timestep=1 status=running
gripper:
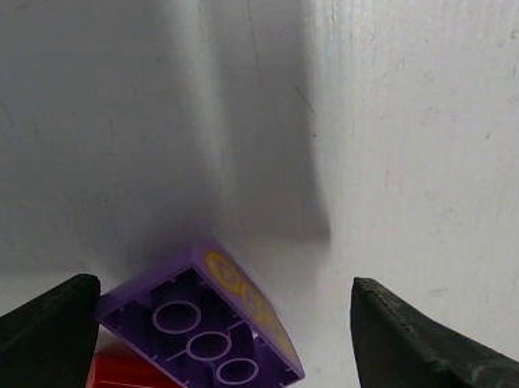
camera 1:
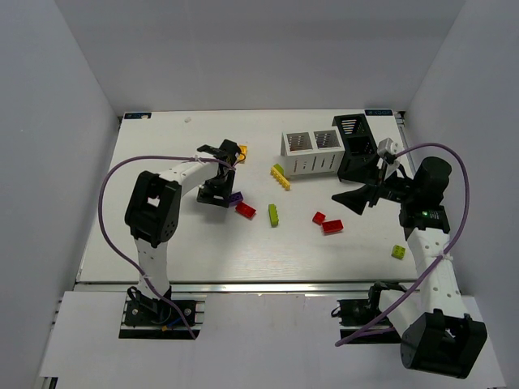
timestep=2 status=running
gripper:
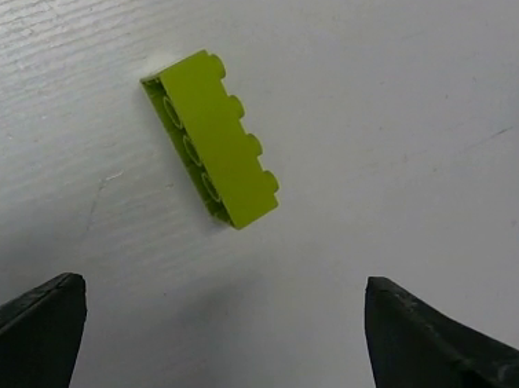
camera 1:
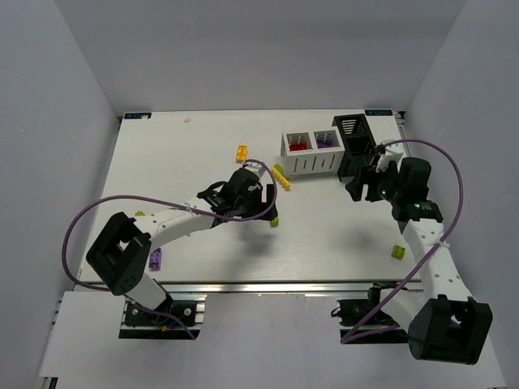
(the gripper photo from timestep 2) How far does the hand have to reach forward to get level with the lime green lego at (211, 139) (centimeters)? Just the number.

6.5

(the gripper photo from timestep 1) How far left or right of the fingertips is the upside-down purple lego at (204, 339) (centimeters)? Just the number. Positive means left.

+0.5

